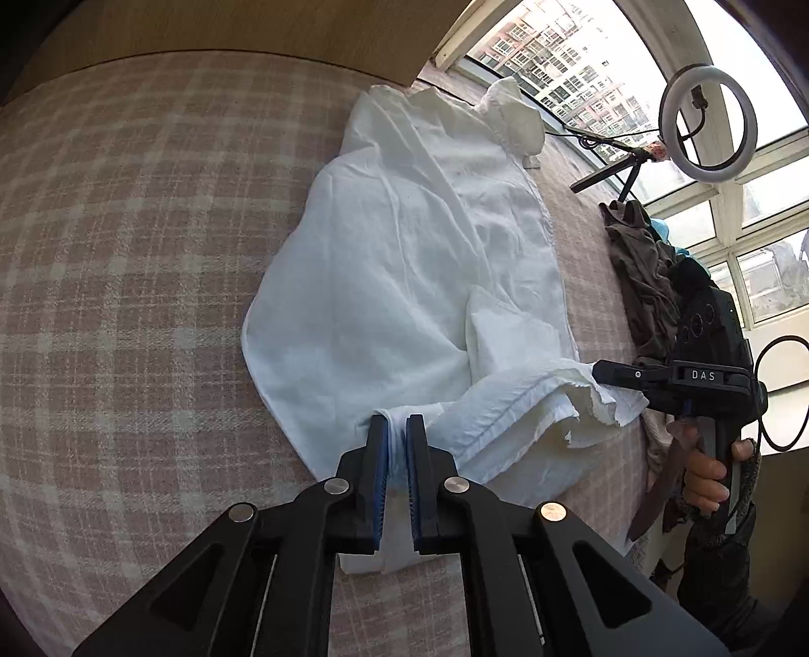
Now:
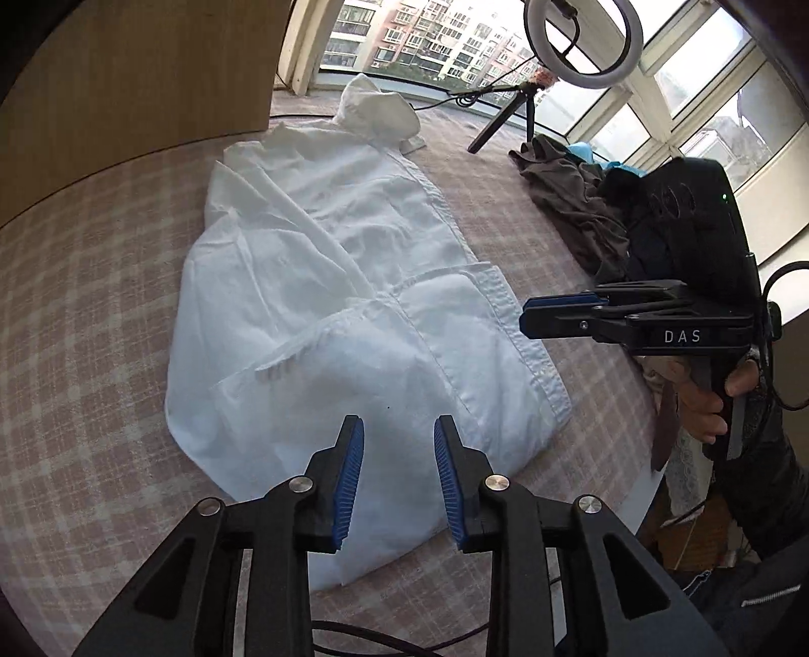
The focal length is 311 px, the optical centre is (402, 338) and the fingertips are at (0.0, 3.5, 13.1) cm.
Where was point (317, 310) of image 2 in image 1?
[444, 284]
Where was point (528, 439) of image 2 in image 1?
[567, 474]
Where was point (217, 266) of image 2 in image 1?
[361, 194]
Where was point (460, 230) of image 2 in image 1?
[557, 260]
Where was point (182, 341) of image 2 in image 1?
[299, 257]
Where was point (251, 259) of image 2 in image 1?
[397, 202]
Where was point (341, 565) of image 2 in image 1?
[381, 557]
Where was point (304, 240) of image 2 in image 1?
[446, 208]
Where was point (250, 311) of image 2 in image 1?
[387, 256]
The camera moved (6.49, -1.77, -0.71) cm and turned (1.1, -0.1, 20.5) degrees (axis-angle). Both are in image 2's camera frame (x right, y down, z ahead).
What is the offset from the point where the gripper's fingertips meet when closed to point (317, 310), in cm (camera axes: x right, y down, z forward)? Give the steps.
Match in image 1: (444, 284)
Lens distortion: small
Without the rotation = (444, 284) rotated by (-1.1, 0.1, -20.5) degrees = (424, 279)
Shift in x = 424 − 317 = 107 px
Pixels from centre = 424 − 402 = 22 px
Depth = (focal length × move right − pixels from centre × move ahead) / shift = (311 × 6.49 − 22 × (-0.71)) / 107 = (2018.39 − (-15.62)) / 107 = 2034.01 / 107 = 19.0 cm
Right of the camera ≈ -5.4 cm
Down from the camera ≈ -1.8 cm
From the fingertips = (right, down, depth) − fingertips = (-5.4, -1.8, 19.0) − (0.0, 3.5, 13.1) = (-5.4, -5.3, 5.9) cm
Would closing now pinch that exact spot? no
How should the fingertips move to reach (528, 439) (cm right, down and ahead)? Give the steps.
Match in image 1: (567, 474)
Lens distortion: too large to triangulate
Depth by eye ≈ 20.2 cm
Right of the camera ≈ 9.1 cm
Down from the camera ≈ 7.3 cm
From the fingertips = (right, down, depth) − fingertips = (9.1, 7.3, 20.2) − (0.0, 3.5, 13.1) = (9.1, 3.8, 7.1) cm
Would closing now pinch that exact spot? no
